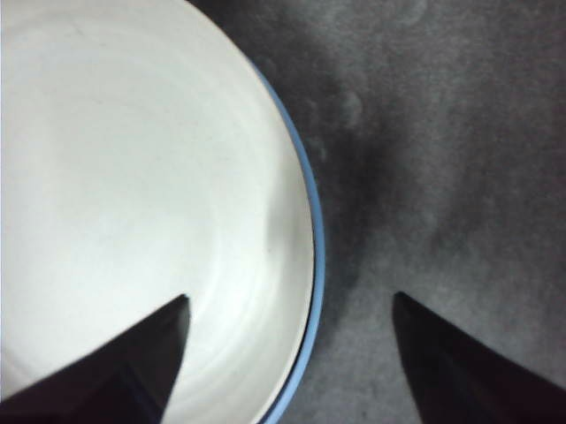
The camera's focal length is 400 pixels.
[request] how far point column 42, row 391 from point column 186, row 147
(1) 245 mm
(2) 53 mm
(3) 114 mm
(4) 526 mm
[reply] 3
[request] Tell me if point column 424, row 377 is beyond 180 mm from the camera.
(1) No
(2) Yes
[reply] 1
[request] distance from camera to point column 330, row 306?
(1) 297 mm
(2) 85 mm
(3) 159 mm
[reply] 3
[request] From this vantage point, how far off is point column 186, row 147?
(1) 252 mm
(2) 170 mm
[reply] 2
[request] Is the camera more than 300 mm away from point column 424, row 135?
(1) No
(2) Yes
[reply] 1
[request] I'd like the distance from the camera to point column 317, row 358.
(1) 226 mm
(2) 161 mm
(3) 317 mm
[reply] 2
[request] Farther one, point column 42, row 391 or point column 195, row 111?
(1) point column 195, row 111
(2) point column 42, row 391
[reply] 1
